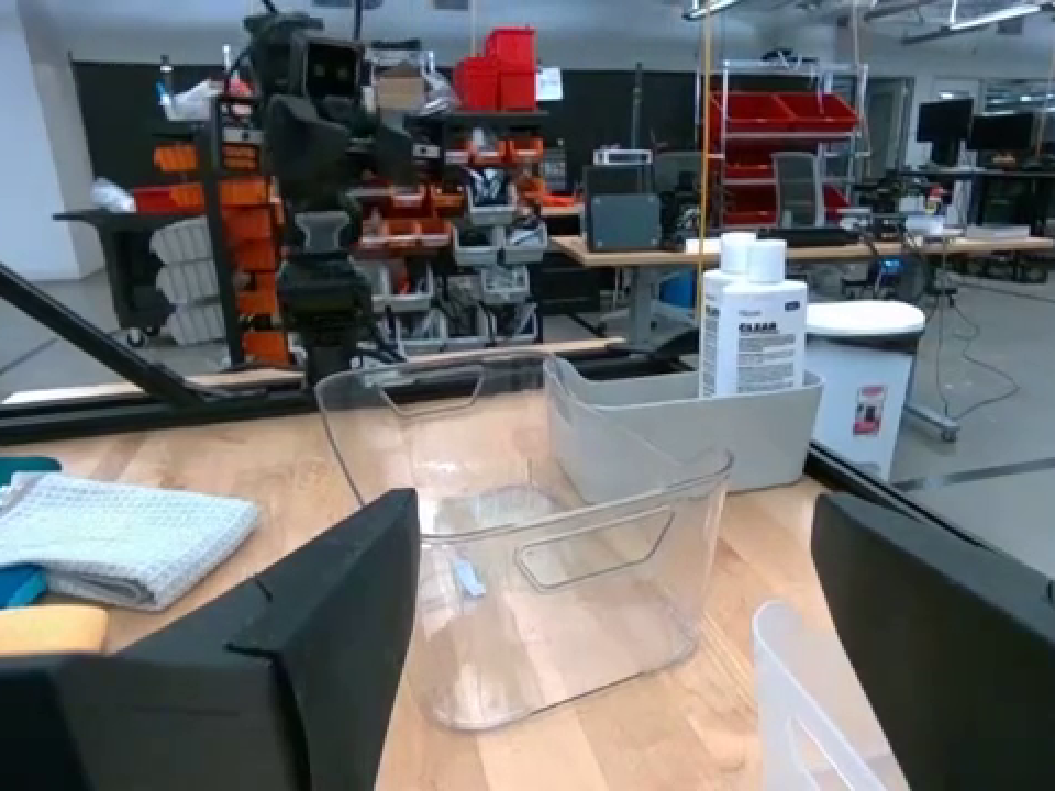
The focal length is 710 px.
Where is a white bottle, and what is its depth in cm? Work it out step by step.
Position in the image: (754, 363)
Edge pixels: (750, 392), (758, 242)
Apparent size = sqrt((758 - 750)**2 + (392 - 242)**2) = 150 px
Real size ~ 10.9 cm
Distance = focal length * real size / apparent size = 710 * 10.9 / 150 = 51.6 cm
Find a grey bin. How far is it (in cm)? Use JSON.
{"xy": [759, 425], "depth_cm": 53.0}
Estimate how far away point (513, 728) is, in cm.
32.3
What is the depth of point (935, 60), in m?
4.489
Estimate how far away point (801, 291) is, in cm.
51.6
